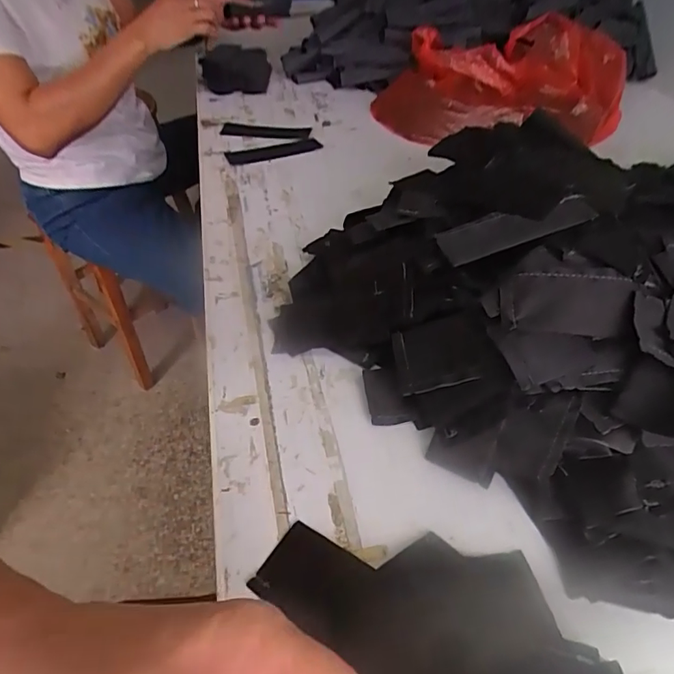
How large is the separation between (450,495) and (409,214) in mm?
253

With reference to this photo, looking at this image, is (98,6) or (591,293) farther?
(98,6)

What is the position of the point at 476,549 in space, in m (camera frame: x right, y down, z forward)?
(0.096, 0.147, 0.332)

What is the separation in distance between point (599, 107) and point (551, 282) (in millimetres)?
547

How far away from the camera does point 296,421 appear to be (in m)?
0.41

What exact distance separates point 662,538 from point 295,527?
24.2 centimetres

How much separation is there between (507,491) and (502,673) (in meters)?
0.12

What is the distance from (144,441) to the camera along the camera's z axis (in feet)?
4.35

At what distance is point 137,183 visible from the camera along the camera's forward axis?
1.06m

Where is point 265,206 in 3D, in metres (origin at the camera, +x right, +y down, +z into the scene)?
(-0.100, -0.183, 0.685)

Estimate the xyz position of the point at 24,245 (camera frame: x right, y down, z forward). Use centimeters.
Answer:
(-140.4, -40.8, 220.5)

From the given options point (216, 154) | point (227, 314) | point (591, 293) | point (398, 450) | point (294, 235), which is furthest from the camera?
point (216, 154)

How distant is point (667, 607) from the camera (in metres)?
0.30

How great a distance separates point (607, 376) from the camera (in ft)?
1.07

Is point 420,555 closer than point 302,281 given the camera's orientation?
Yes

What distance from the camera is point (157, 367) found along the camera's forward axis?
1534 millimetres

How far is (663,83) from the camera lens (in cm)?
95.8

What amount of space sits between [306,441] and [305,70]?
931 mm

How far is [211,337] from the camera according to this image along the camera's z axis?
487 millimetres

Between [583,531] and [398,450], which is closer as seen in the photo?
[583,531]

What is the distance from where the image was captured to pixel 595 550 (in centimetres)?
32.2

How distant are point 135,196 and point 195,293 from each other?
0.24m

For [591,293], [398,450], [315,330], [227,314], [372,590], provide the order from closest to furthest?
[372,590] → [591,293] → [398,450] → [315,330] → [227,314]
